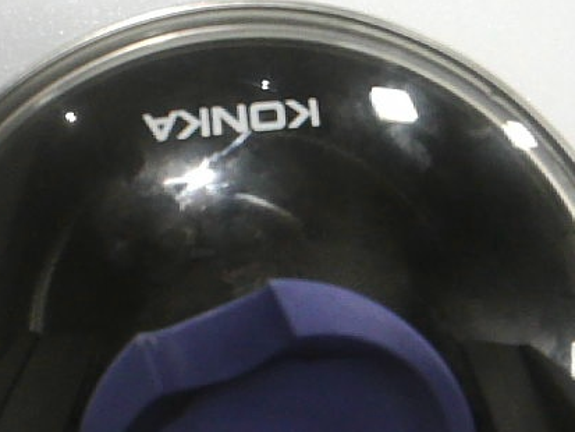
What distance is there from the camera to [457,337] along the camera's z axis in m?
0.13

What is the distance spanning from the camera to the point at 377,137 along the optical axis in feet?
0.45

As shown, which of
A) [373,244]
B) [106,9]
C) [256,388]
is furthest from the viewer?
[106,9]

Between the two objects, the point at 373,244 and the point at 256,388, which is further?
the point at 373,244

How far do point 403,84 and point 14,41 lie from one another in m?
0.15

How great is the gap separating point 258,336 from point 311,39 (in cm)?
7.5

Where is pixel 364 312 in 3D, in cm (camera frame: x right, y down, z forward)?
(1.0, 1.3, 9.3)

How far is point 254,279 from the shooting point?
0.428ft

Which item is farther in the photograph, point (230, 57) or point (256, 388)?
point (230, 57)

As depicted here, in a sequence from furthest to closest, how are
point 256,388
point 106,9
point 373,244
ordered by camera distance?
point 106,9
point 373,244
point 256,388

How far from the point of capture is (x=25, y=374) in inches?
3.70

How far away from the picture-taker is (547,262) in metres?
0.14

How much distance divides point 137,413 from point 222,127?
66mm

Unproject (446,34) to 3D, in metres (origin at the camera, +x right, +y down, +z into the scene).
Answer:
(0.055, -0.063, 0.240)

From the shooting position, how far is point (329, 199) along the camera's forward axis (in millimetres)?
133

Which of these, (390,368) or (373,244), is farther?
(373,244)

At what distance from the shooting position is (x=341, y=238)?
0.435ft

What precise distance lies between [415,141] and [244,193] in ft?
0.12

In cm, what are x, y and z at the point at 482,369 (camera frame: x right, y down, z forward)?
(2.9, 2.3, 10.1)

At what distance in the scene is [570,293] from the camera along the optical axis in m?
0.14

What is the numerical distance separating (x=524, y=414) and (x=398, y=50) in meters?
0.08

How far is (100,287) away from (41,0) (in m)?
0.14

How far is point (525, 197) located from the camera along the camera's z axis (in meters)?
0.14
